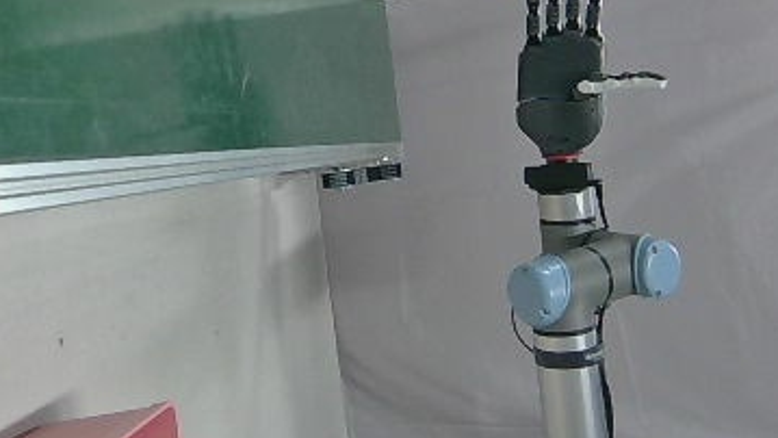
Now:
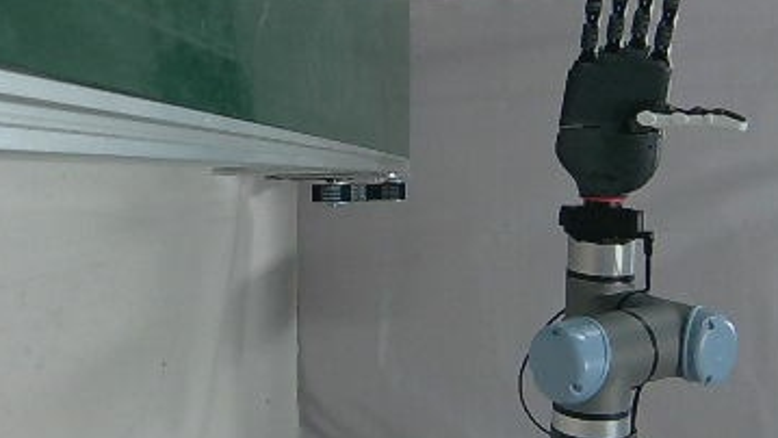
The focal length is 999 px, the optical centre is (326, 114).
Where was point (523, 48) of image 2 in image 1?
[493, 30]
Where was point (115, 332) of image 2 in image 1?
[177, 309]
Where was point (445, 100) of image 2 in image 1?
[430, 84]
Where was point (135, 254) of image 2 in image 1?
[184, 246]
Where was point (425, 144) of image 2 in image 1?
[418, 124]
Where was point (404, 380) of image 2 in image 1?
[423, 332]
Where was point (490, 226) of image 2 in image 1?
[483, 189]
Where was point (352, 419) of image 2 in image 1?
[382, 372]
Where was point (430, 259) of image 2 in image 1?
[433, 224]
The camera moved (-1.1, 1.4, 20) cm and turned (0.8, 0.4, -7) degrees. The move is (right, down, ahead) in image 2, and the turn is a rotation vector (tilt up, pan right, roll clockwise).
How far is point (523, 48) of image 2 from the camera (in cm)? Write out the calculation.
In image 1: (493, 30)
Lens distortion: small
Corrected for the turn = (493, 30) rotated by (-0.8, -0.4, 7) degrees = (494, 65)
Parallax in x = 494 - 523 = -29 px
Pixels from centre = 494 - 326 = 168 px
Depth = (focal length * move right - pixels from centre * move ahead) / parallax = (999 * (-1.1) - 168 * 20) / (-29) = (-1098.9 - 3360) / (-29) = -4458.9 / (-29) = 153.8 cm
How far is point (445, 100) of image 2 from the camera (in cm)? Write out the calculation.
In image 1: (430, 84)
Lens distortion: small
Corrected for the turn = (430, 84) rotated by (-0.8, -0.4, 7) degrees = (425, 110)
Parallax in x = 425 - 445 = -20 px
Pixels from centre = 425 - 326 = 99 px
Depth = (focal length * move right - pixels from centre * move ahead) / parallax = (999 * (-1.1) - 99 * 20) / (-20) = (-1098.9 - 1980) / (-20) = -3078.9 / (-20) = 153.9 cm
